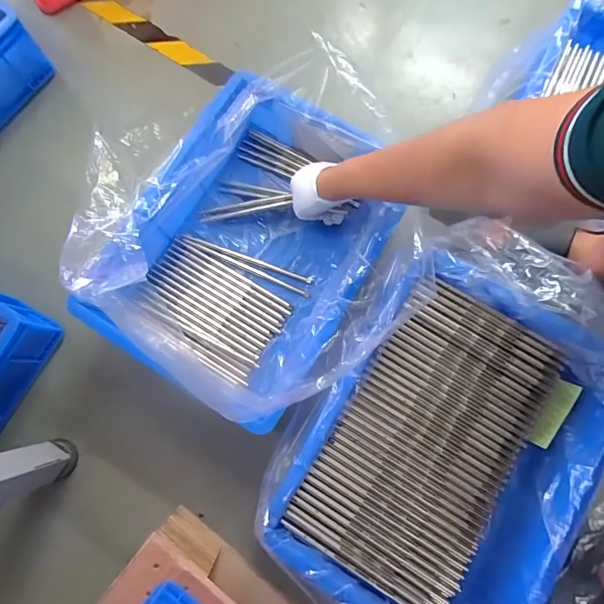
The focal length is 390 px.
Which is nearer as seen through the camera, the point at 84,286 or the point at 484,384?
the point at 84,286

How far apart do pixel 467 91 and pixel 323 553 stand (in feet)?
2.365

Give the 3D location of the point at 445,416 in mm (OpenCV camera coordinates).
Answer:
(179, 143, 492)

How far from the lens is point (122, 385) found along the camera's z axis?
25.64 inches

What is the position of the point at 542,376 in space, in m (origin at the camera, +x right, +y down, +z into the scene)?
(0.301, 0.093, 0.492)

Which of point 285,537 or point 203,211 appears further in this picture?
point 203,211

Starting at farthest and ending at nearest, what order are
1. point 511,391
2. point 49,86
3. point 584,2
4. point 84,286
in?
point 49,86
point 584,2
point 511,391
point 84,286

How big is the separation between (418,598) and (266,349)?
353 millimetres

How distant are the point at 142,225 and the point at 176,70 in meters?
0.375

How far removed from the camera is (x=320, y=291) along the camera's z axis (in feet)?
1.936

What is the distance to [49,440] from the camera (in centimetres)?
56.1

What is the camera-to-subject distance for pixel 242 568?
51.7 cm

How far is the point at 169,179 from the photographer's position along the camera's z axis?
0.526 meters

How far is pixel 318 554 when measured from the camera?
0.454 meters

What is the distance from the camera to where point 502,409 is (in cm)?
49.3

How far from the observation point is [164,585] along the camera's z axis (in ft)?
1.384

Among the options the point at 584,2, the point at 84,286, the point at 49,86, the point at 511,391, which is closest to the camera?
the point at 84,286

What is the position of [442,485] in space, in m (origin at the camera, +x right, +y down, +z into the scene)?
(0.170, 0.222, 0.477)

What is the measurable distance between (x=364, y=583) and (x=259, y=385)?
266mm

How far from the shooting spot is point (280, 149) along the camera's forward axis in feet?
2.093

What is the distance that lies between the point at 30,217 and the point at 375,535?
739 mm

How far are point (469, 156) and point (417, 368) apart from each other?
0.274 metres

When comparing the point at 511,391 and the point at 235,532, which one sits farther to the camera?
the point at 235,532
